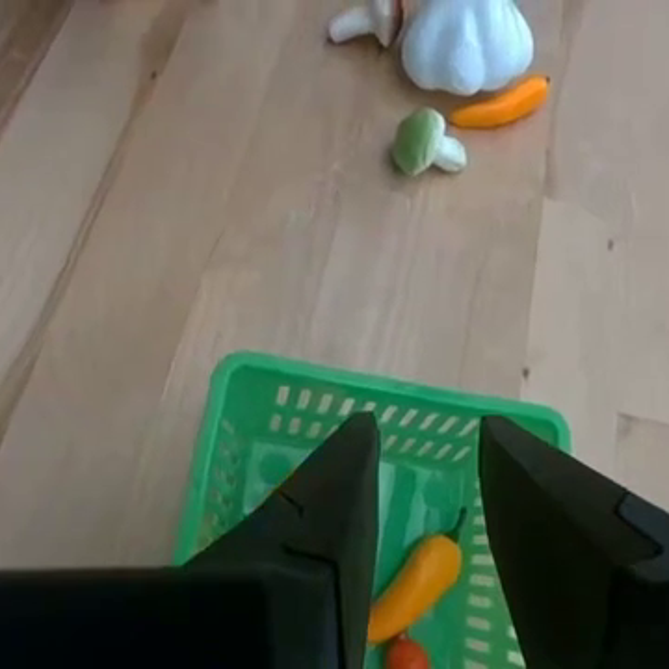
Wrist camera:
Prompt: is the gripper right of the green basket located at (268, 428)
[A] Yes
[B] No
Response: [A]

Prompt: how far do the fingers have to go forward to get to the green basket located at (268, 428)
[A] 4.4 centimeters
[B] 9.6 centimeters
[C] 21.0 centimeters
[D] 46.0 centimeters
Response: [B]

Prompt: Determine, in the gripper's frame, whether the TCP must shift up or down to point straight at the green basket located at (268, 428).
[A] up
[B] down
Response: [B]

